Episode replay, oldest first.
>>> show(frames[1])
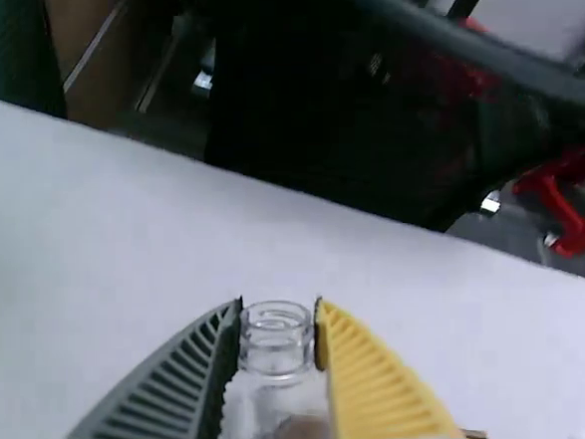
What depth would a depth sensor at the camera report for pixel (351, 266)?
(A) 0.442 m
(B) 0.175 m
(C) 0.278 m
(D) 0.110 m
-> A
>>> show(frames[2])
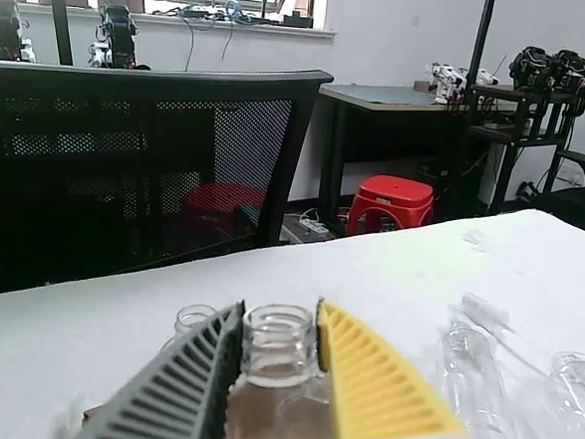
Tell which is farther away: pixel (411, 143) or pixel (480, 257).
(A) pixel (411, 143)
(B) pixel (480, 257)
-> A
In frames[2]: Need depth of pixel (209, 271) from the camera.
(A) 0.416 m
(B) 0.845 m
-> A
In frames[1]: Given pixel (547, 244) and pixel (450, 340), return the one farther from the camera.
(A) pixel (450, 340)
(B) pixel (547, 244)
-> B
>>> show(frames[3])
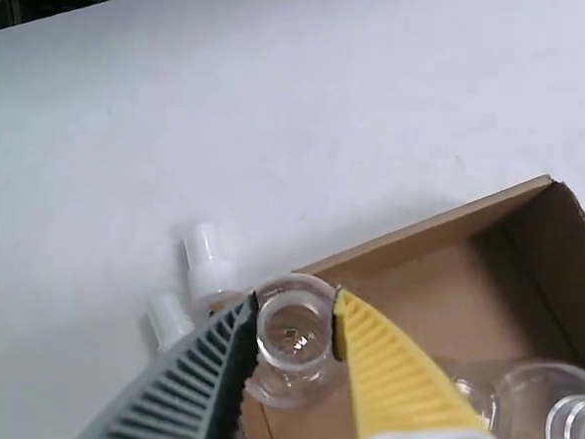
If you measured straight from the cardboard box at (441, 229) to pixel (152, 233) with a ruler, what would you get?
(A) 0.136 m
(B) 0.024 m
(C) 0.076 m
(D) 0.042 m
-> A
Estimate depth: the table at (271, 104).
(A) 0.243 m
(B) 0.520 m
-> A
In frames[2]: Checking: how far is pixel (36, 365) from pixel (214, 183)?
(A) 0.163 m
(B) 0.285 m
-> B
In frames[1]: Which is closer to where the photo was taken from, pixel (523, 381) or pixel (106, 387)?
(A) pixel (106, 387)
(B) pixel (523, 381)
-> A
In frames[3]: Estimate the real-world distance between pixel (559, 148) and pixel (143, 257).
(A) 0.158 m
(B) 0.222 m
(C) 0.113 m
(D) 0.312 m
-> B
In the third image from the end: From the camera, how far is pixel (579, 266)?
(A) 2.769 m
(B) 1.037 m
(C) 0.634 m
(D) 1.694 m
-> D
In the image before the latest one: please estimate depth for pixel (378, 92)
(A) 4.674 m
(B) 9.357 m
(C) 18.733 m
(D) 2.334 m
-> D
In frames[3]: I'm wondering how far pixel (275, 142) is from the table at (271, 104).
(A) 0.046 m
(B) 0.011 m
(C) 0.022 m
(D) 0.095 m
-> C
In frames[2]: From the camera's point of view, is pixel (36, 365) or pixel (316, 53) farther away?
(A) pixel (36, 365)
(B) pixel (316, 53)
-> B
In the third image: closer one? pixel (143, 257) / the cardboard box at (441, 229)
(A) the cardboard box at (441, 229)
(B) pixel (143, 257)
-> A
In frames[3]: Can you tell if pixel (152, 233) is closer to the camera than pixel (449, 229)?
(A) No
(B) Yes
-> A
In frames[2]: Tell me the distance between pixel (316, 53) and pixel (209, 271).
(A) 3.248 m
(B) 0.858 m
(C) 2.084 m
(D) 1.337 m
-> C
